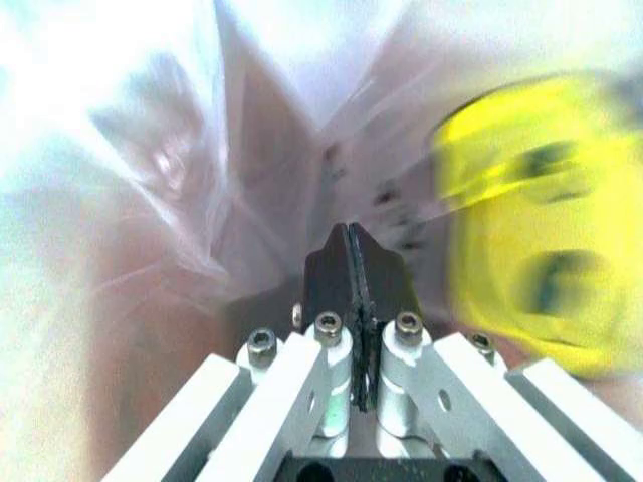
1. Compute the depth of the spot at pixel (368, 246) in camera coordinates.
125 millimetres.
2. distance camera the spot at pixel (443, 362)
72 millimetres.
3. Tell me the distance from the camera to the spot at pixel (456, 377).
68 millimetres.
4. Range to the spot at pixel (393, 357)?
87 millimetres.
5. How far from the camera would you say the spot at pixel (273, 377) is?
72 millimetres.
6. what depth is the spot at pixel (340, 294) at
104 millimetres.
